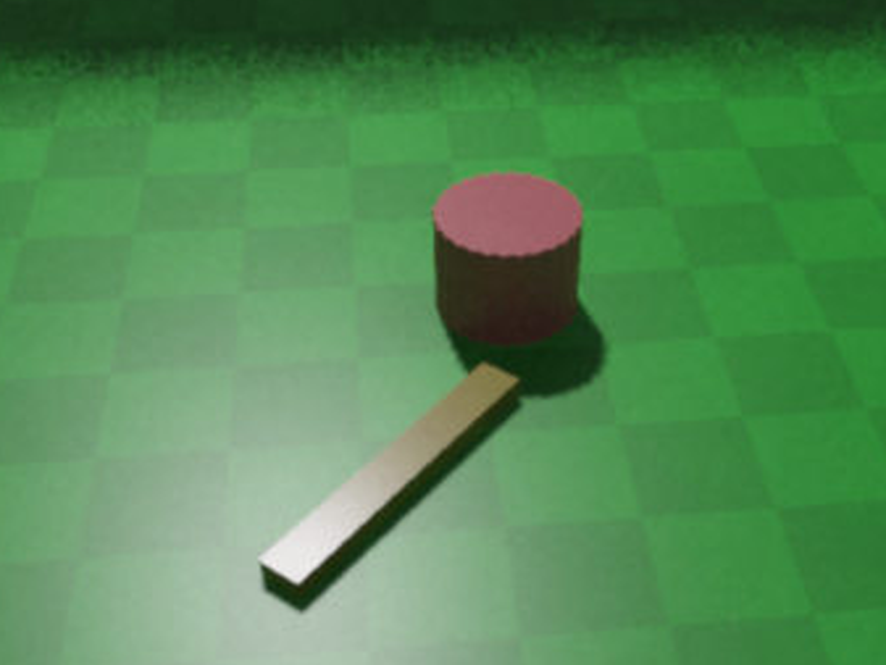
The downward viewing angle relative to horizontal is 39 degrees.
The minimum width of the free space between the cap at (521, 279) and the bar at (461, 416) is 14mm.
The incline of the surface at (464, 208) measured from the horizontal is 0 degrees.
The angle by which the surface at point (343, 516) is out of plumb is 89 degrees.
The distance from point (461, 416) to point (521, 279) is 41mm.
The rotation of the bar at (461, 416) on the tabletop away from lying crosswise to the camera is 53 degrees.
